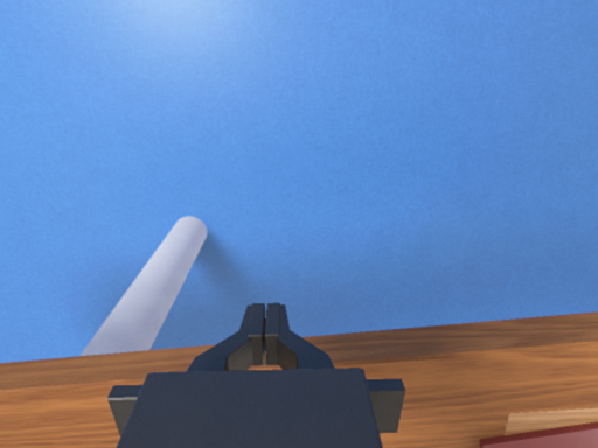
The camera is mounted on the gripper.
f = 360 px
| the surface at (516,385) left/right from fingers (m) | right 0.163 |
| the surface at (510,403) depth along approach from the jaw tips (m) | 0.024 |
| the surface at (90,435) offset from fingertips (m) | left 0.136; down 0.136; forward 0.033 |
| gripper lateral delta to the surface at (510,403) (m) | right 0.164 |
| wrist cam up-down from the gripper's centerline to the surface at (510,403) (m) | down 0.102 |
| camera range to the surface at (516,385) (m) | 0.239 |
